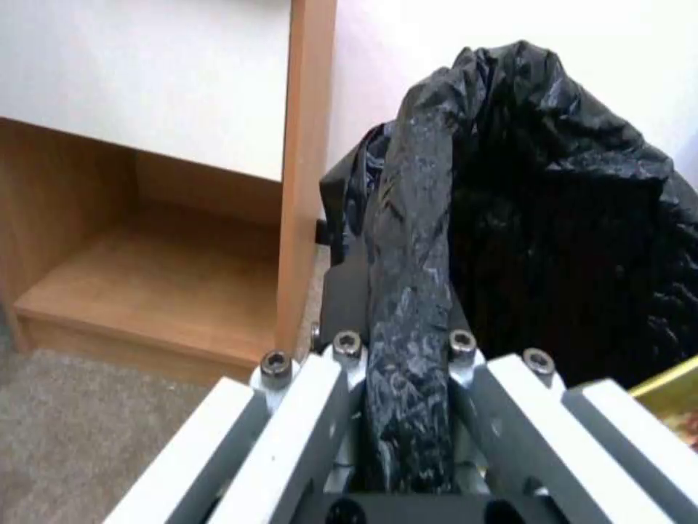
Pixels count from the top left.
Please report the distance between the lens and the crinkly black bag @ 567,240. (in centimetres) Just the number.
20.1
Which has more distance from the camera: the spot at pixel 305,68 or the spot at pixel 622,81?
spot at pixel 622,81
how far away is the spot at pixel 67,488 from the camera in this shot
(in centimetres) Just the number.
41.2
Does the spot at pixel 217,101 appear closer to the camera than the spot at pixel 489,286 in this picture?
No
